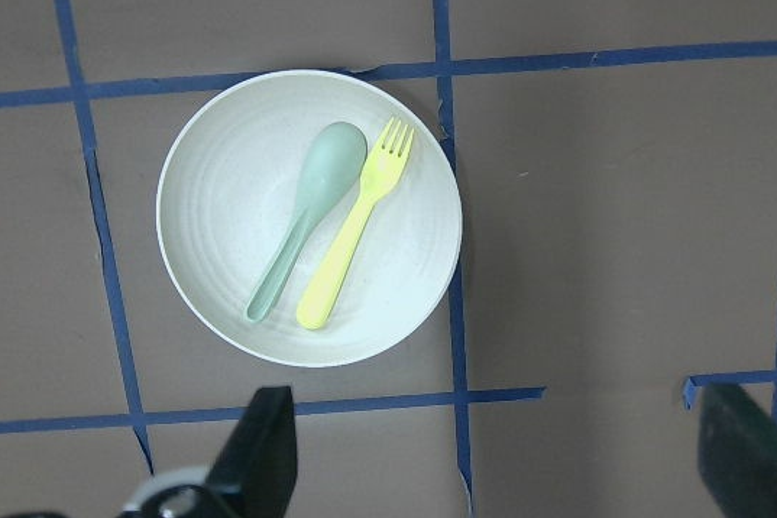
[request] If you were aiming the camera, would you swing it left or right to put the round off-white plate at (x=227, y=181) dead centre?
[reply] left
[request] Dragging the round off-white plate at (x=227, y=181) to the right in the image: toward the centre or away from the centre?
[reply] toward the centre
